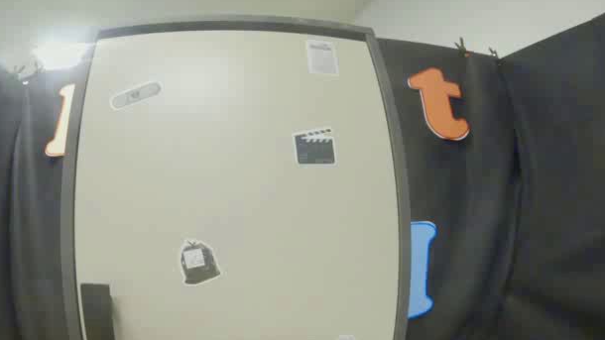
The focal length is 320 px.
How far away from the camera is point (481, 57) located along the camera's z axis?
0.892 metres

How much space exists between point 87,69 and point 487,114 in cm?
96.1

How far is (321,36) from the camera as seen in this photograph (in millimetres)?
379

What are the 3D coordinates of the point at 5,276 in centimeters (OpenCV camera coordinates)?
(-86.4, 32.5, 60.6)

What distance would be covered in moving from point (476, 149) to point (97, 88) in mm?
881

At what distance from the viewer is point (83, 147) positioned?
0.944 feet

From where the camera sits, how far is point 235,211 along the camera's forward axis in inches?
11.94

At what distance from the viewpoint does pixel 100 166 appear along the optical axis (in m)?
0.287

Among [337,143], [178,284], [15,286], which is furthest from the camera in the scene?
[15,286]

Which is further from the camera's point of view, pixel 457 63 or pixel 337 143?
pixel 457 63

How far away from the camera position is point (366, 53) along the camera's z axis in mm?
385

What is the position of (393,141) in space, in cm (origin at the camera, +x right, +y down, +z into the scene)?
(10.3, -3.9, 35.9)

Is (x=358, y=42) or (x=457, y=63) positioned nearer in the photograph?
(x=358, y=42)

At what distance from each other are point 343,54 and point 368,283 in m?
0.301

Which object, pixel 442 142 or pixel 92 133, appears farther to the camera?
pixel 442 142

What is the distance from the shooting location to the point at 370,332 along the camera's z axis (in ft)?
0.984

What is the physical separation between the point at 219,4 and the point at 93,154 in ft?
6.343

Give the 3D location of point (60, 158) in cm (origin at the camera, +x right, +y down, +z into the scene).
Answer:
(-72.0, -7.3, 78.8)

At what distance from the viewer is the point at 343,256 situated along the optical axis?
1.031 ft

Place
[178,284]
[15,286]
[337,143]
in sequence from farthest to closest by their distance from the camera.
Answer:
[15,286], [337,143], [178,284]

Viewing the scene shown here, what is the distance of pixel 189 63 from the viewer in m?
0.336

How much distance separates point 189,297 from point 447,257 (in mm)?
704

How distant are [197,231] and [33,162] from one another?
866 mm
